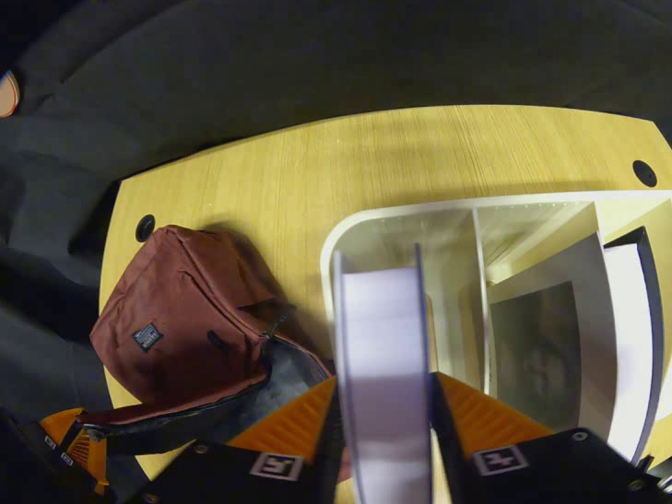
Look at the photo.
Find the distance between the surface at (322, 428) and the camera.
approximately 9.4 centimeters
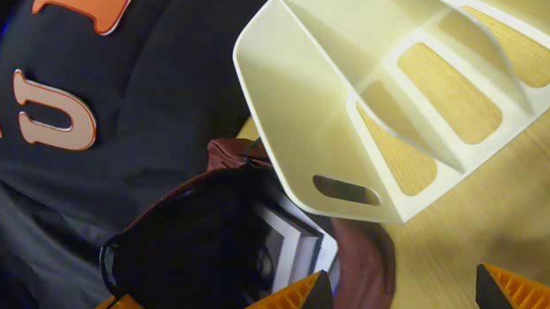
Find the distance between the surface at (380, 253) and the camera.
approximately 23.4 centimeters
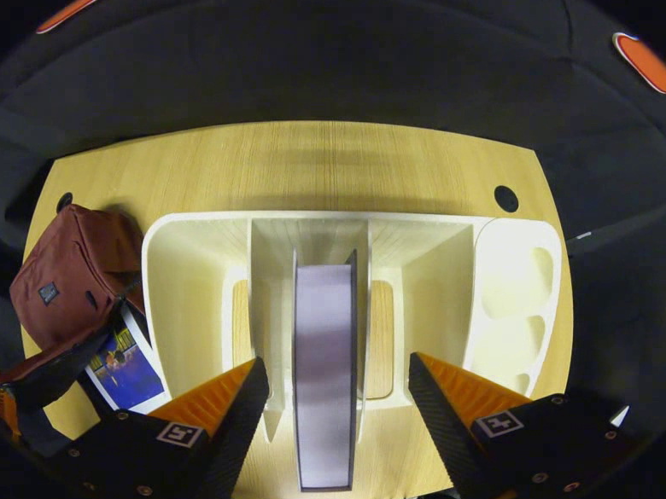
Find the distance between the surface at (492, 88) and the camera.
approximately 24.2 centimeters
